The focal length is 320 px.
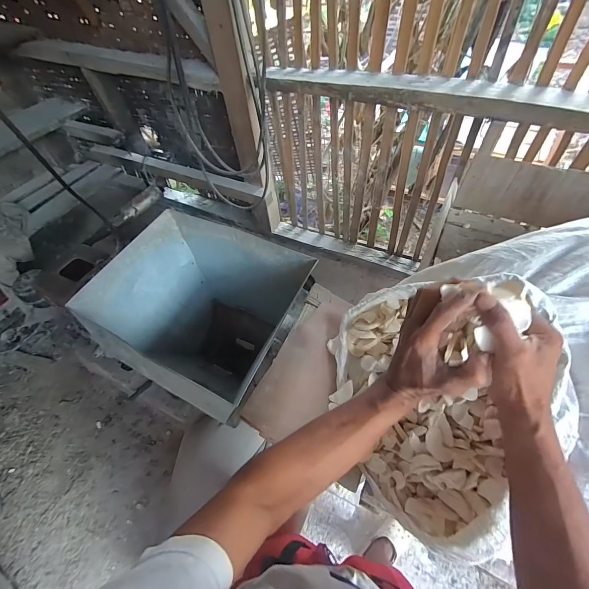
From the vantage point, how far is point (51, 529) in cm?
130.2

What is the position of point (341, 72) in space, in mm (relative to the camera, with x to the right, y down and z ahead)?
(130, -616, 868)

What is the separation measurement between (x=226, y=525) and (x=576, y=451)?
38.8 cm

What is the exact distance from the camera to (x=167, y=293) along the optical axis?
1.788 feet

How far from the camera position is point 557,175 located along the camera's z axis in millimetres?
753

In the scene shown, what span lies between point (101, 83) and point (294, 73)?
84.4 centimetres

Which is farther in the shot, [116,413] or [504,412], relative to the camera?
[116,413]

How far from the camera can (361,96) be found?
827 millimetres

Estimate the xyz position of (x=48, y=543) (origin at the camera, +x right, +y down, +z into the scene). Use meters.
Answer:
(-1.002, 1.010, 1.282)

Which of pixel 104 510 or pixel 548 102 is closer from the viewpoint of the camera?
pixel 548 102

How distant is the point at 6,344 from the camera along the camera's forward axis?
167.9 centimetres

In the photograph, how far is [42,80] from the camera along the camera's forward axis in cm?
154.1

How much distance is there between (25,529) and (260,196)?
1676mm

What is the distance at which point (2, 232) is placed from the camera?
5.067ft

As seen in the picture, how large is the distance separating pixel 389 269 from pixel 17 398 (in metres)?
2.04

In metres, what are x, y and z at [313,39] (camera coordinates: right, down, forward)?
(0.051, -0.677, 0.826)

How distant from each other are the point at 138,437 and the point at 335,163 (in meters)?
1.46

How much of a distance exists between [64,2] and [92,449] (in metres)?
1.83

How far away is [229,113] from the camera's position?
1020 millimetres

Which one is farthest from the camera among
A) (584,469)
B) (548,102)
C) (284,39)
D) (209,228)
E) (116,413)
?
(116,413)

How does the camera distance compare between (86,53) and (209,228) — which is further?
(86,53)

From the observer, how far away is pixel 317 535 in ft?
3.94

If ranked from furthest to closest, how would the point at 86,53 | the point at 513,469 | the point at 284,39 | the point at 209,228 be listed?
the point at 86,53, the point at 284,39, the point at 209,228, the point at 513,469
